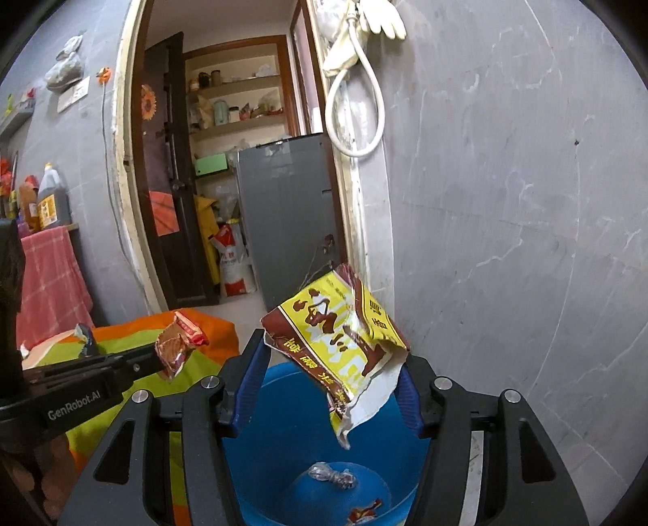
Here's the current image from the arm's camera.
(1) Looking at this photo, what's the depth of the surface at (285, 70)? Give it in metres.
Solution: About 1.498 m
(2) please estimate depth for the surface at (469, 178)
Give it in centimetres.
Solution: About 40.6 cm
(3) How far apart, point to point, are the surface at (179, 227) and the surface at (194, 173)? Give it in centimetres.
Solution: About 43.4 cm
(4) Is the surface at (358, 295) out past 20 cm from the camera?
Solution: No
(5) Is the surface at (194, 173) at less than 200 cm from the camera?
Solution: Yes
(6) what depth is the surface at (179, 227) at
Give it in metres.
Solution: About 1.335 m
